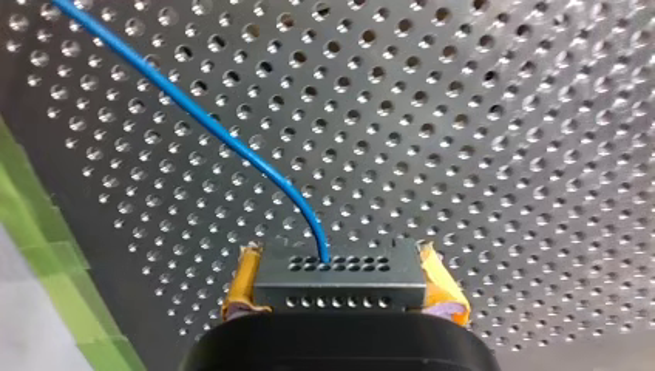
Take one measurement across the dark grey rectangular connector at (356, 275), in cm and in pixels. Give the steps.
Physical size ~ 4.0 cm
Opposite edges: (257, 275), (422, 275)
Size in the image = 422 - 257 = 165 px
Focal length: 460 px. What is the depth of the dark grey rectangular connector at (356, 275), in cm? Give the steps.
Distance = focal length * physical size / size in the image = 460 * 4.0 / 165 = 11.2 cm
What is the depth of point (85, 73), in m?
0.267
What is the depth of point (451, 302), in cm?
11.3
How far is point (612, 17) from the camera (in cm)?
24.6
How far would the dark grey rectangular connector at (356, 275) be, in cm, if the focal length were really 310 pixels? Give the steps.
Distance = focal length * physical size / size in the image = 310 * 4.0 / 165 = 7.5 cm
